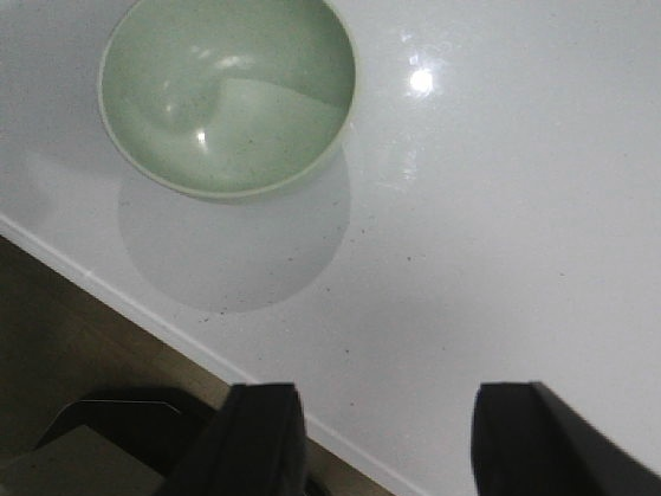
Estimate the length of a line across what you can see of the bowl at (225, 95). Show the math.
Physical size ≈ 12.6 cm
Edges: (99, 99), (351, 99)
Apparent size = 351 − 99 = 252 px
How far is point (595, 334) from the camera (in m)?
0.33
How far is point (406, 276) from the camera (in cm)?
33.8
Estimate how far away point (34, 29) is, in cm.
37.6
